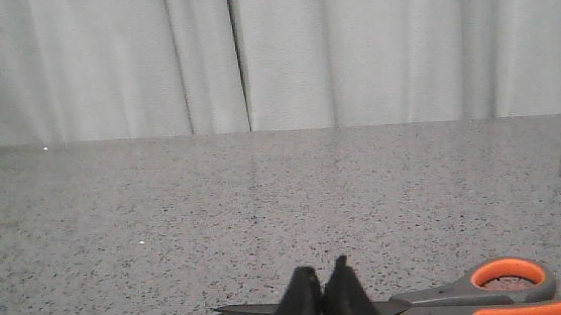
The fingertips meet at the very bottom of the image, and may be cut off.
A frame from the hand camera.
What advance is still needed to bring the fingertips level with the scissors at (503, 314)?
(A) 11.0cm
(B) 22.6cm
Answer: A
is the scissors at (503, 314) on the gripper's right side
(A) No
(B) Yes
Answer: B
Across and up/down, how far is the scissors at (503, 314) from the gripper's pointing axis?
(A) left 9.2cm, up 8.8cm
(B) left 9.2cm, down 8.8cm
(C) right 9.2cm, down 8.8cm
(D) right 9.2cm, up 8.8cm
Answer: C
